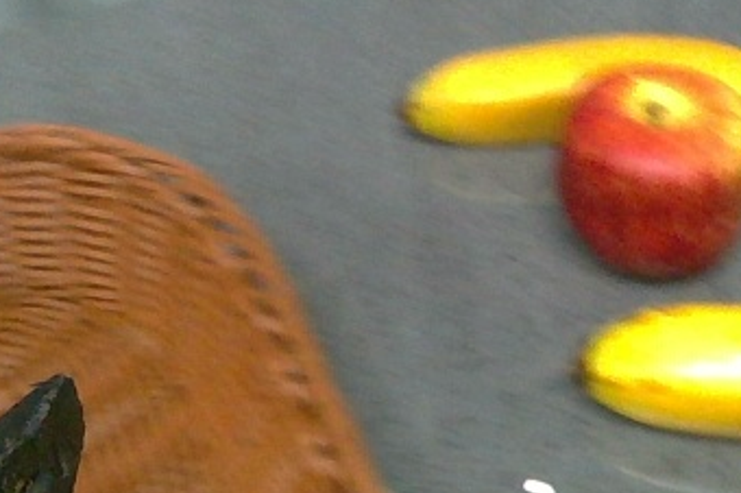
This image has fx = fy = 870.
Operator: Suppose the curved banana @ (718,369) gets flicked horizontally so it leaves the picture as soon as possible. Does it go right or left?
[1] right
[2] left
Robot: 1
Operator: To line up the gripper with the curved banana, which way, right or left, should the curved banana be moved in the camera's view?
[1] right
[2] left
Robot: 2
